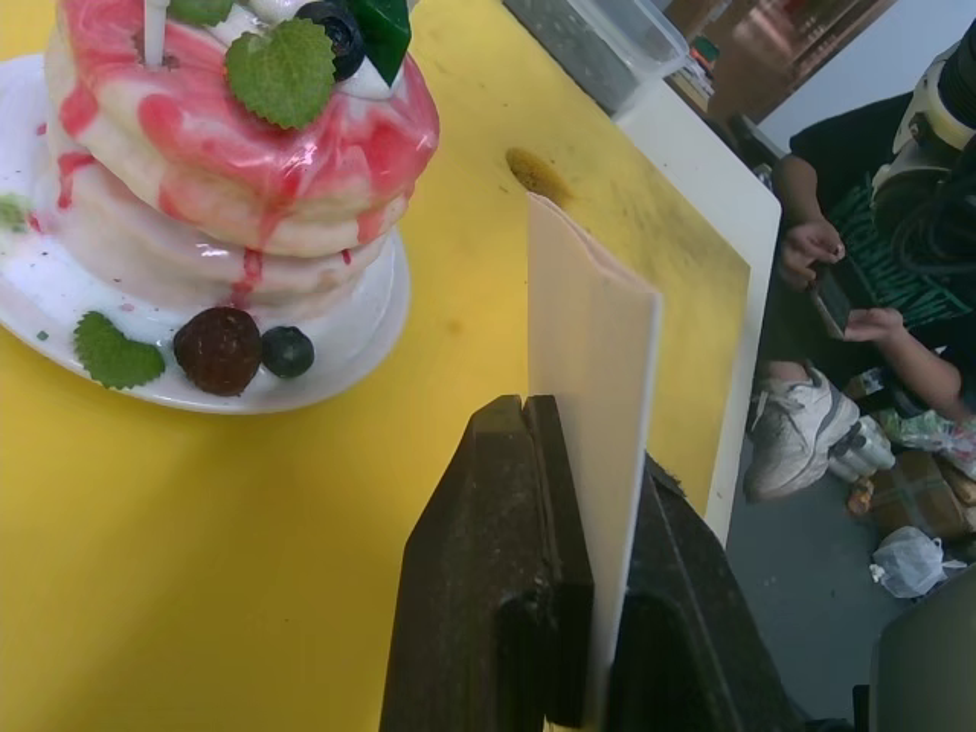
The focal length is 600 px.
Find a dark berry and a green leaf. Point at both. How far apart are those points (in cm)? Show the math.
Dark berry: at (218, 346), depth ≈ 12.4 cm
Green leaf: at (282, 69), depth ≈ 10.2 cm
Difference across the image ≈ 5.1 cm
Depth difference = 12.4 - 10.2 = 2.2 cm
Total distance = sqrt(difference across the image^2 + depth difference^2) = sqrt(5.1^2 + 2.2^2) = 5.6 cm
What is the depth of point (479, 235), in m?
0.243
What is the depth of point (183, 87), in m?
0.101
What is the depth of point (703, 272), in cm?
36.5
